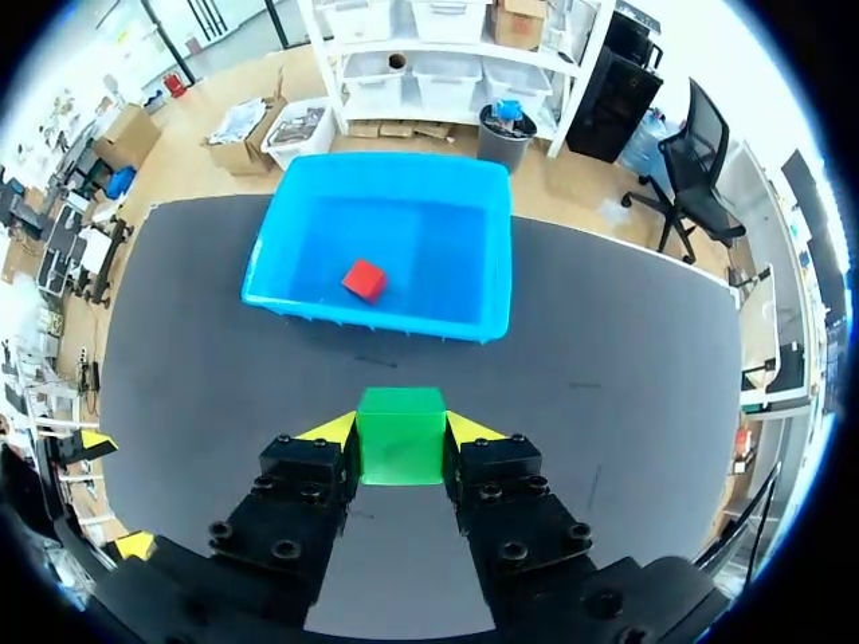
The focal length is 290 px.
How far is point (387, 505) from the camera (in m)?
0.229
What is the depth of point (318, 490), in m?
0.066
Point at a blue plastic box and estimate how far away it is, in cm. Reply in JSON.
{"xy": [424, 218], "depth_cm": 29.9}
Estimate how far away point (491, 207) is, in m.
0.275
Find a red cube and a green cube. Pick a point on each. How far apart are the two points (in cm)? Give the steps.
Red cube: at (365, 278), depth ≈ 25.5 cm
Green cube: at (400, 419), depth ≈ 9.7 cm
Gap across the image ≈ 8.0 cm
Depth gap = 25.5 - 9.7 = 15.8 cm
Distance = sqrt(gap across the image^2 + depth gap^2) = sqrt(8.0^2 + 15.8^2) = 17.7 cm
